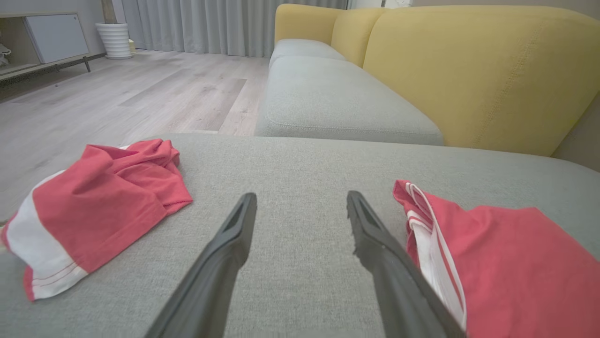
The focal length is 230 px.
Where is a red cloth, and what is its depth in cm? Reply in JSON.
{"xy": [88, 210], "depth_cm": 20.0}
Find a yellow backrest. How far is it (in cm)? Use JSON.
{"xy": [492, 66], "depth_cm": 57.3}
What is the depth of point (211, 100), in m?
1.70
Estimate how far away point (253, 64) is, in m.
3.00
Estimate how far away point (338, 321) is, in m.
0.19
